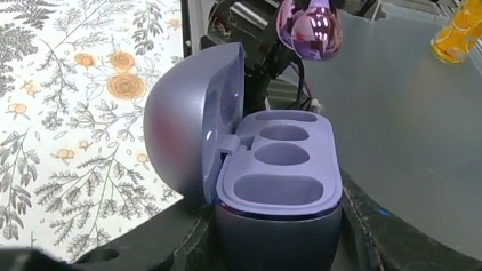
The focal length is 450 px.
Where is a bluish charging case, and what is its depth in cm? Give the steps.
Pixel: (266, 166)
Endpoints: (181, 61), (329, 267)
Size in pixels = √((329 − 181)² + (267 − 61)²) = 254 px
Physical size ≈ 5.6 cm
Depth = focal length × physical size ÷ size in pixels = 450 × 5.6 ÷ 254 = 9.9 cm
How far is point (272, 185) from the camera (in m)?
0.095
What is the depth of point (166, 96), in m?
0.093
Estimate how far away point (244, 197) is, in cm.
9.5
